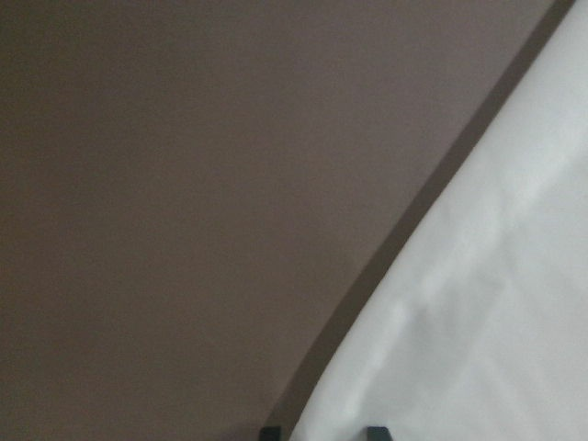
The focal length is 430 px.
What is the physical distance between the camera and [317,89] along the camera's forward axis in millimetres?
165

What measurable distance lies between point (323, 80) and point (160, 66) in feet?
0.207

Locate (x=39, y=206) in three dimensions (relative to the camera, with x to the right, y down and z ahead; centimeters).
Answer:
(-9.7, -0.6, 16.1)

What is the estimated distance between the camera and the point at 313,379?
0.161 metres

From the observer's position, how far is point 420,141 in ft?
0.542

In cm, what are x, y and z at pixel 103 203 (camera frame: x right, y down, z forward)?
(-7.2, -0.7, 16.2)

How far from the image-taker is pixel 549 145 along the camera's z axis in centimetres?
16.6

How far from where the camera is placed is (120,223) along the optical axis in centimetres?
16.2

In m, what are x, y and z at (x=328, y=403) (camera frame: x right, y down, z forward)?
(0.012, 0.065, 0.155)

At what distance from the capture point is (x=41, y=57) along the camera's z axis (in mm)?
163

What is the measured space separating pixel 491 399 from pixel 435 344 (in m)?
0.030

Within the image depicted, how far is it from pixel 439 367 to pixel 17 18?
0.687 feet

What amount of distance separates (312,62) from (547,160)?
99 mm

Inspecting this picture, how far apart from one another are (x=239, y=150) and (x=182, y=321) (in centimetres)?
6.8

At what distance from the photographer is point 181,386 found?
16.0cm

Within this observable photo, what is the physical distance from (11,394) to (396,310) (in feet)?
0.484

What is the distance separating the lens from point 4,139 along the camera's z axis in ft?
0.530

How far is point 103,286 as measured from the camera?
6.33 inches
